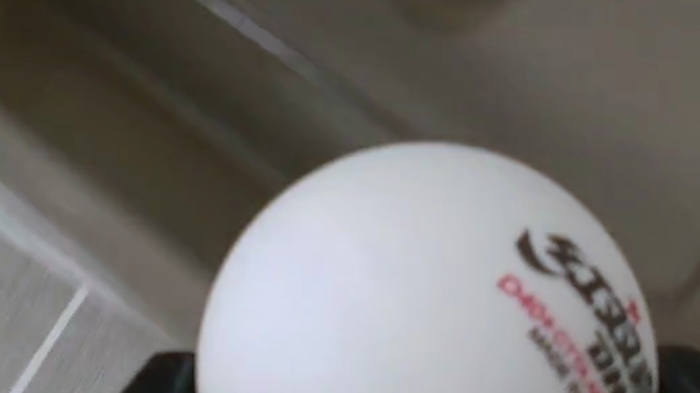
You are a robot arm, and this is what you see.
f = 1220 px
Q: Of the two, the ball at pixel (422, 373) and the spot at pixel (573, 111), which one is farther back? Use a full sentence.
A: Of the ball at pixel (422, 373) and the spot at pixel (573, 111), the camera is farther from the spot at pixel (573, 111).
